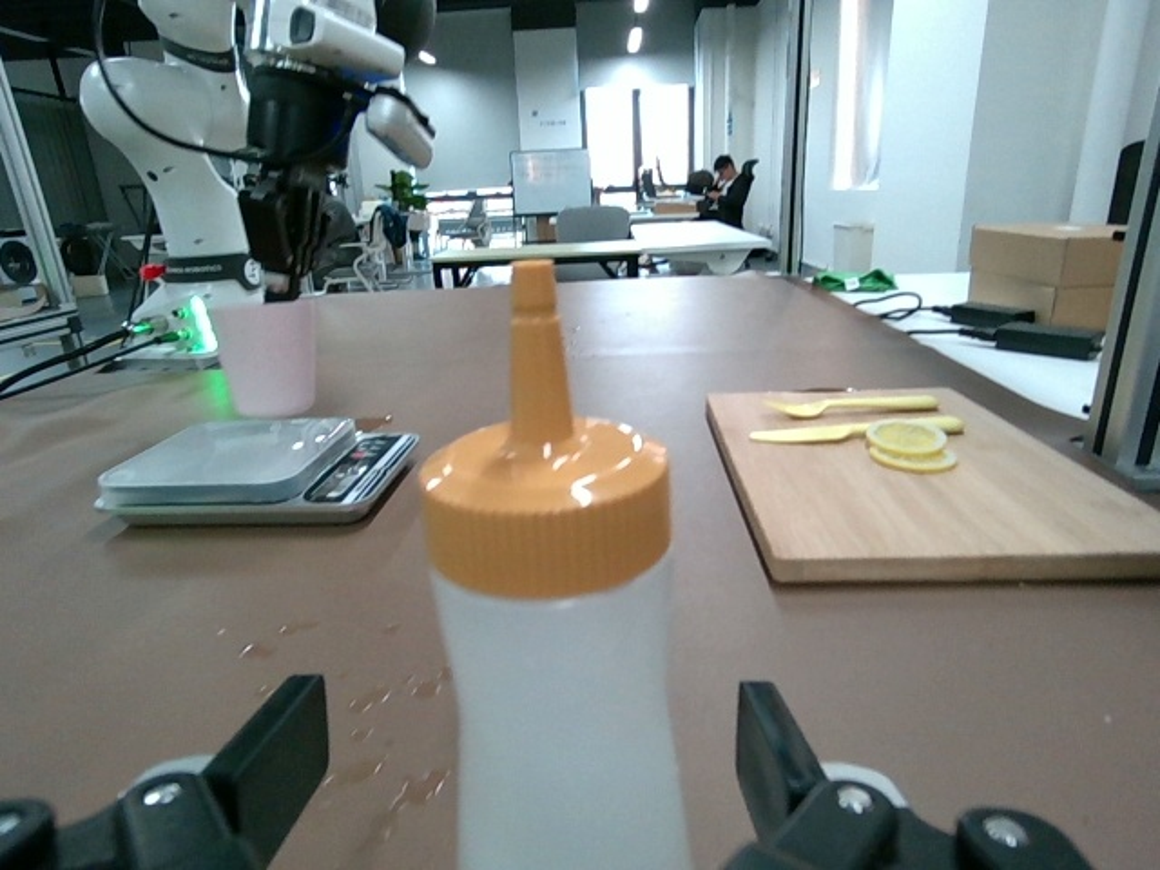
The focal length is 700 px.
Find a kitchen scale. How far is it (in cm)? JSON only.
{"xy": [312, 470], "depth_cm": 51.0}
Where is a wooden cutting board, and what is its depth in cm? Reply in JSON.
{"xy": [1021, 512], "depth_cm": 42.8}
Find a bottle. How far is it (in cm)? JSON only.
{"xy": [546, 506], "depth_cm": 12.6}
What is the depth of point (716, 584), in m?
0.40
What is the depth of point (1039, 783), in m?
0.26
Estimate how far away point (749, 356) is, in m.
0.91
